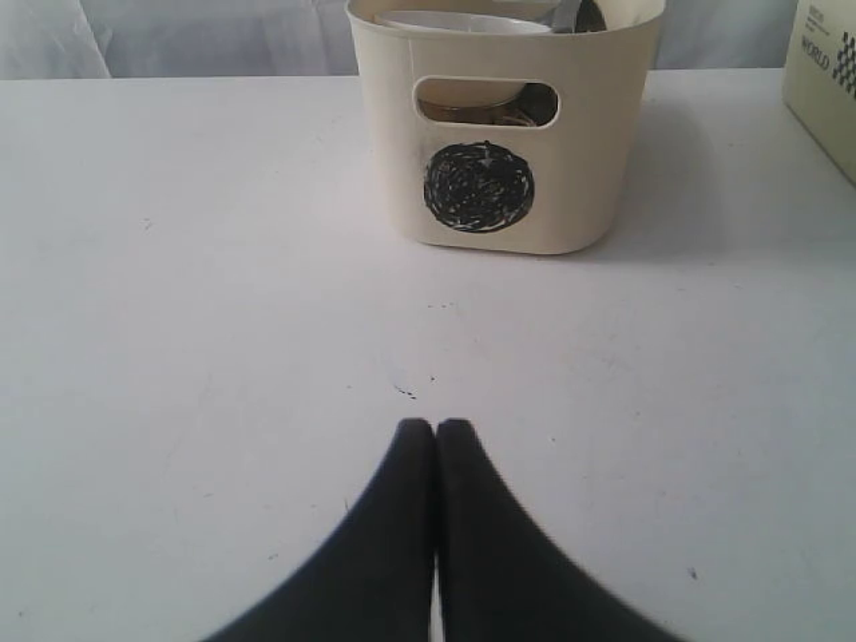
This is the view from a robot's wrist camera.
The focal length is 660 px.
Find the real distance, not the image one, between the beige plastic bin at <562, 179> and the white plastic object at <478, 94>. 7.0 centimeters
